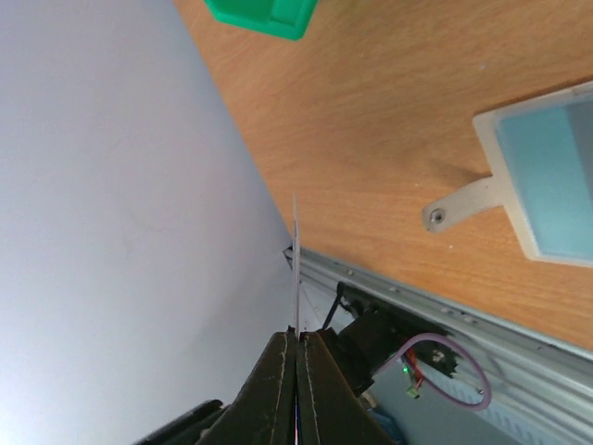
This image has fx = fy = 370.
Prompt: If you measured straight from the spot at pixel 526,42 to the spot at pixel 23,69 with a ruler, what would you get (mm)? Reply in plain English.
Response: About 647 mm, straight-line.

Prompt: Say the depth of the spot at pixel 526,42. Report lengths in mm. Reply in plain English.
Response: Around 177 mm.

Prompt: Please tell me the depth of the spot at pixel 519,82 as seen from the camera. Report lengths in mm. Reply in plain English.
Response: I'd say 190 mm.

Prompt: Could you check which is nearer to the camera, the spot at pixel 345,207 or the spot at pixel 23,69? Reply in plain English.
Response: The nearer one is the spot at pixel 345,207.

